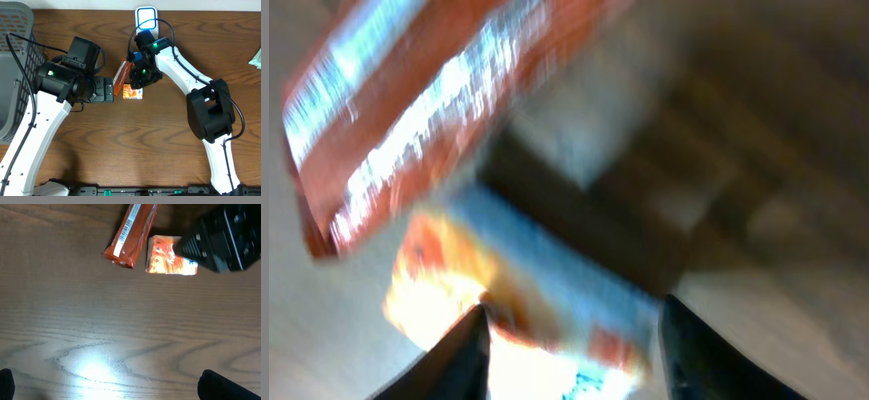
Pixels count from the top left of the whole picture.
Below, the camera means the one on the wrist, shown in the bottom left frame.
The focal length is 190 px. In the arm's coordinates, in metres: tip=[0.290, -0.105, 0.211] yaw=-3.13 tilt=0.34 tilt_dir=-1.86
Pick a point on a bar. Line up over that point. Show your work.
Bar: pixel (131, 234)
Spot straight below the gripper: (90, 314)
Gap right in the picture ≈ 0.055 m
Gap up in the picture ≈ 0.118 m
Picture right, in the arm's axes = (cos(yaw), sin(yaw)) = (cos(-3.13), sin(-3.13)) = (-1.000, -0.012)
Picture up, in the arm's axes = (-sin(yaw), cos(yaw)) = (0.012, -1.000)
Move = gap right × picture right + gap up × picture up = 0.055 × (-1.000, -0.012) + 0.118 × (0.012, -1.000) = (-0.054, -0.119) m
Target = tip + move = (0.290, -0.105) + (-0.054, -0.119) = (0.236, -0.224) m
Distance to move = √((-0.054)² + (-0.119)²) = 0.131 m
Lined up to begin with (within 0.02 m)? 0.131 ≥ 0.02, so no
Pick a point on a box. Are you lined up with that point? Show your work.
Box: pixel (166, 256)
Spot straight below the gripper: (90, 314)
Gap right in the picture ≈ 0.108 m
Gap up in the picture ≈ 0.089 m
Picture right, in the arm's axes = (cos(yaw), sin(yaw)) = (cos(-3.13), sin(-3.13)) = (-1.000, -0.012)
Picture up, in the arm's axes = (-sin(yaw), cos(yaw)) = (0.012, -1.000)
Move = gap right × picture right + gap up × picture up = 0.108 × (-1.000, -0.012) + 0.089 × (0.012, -1.000) = (-0.107, -0.090) m
Target = tip + move = (0.290, -0.105) + (-0.107, -0.090) = (0.183, -0.195) m
Distance to move = √((-0.107)² + (-0.090)²) = 0.140 m
Lined up (within 0.02 m)? 0.140 ≥ 0.02, so no
